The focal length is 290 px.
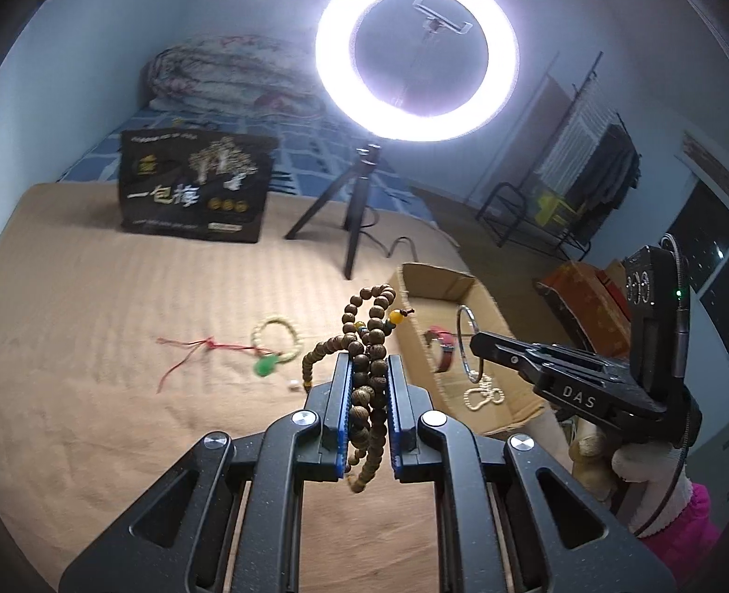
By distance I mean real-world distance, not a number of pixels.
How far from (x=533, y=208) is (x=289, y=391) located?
2181mm

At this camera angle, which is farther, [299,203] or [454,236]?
[454,236]

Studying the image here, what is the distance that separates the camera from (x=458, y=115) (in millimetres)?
318

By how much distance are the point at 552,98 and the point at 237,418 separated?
8.633ft

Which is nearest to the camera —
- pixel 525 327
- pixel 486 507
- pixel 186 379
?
pixel 486 507

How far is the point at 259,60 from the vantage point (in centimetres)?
69.4

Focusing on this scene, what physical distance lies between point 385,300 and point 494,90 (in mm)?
362

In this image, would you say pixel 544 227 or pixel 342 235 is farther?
pixel 544 227

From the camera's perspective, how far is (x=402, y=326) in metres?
0.372

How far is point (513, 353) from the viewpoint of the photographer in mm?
173

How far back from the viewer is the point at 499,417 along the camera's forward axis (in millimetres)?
356

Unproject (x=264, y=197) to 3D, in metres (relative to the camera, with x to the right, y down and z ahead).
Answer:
(-0.145, -0.142, 0.382)

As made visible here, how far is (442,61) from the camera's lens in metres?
0.271

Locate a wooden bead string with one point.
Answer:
(366, 331)

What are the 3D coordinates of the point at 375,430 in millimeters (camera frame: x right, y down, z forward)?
(4, 52, 105)

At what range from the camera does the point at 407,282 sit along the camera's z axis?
446 millimetres

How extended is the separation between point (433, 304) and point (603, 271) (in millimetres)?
1782

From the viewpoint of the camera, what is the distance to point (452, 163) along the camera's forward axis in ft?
6.158
